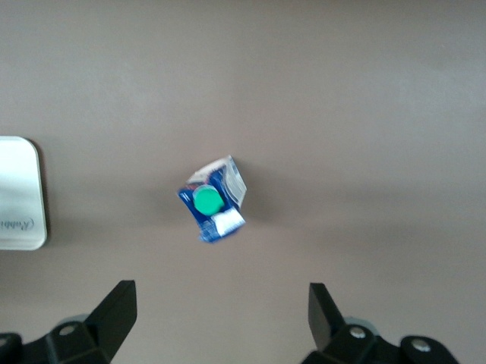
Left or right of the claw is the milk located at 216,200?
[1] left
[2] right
[1] left
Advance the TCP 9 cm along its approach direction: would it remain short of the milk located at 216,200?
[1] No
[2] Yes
[2] Yes
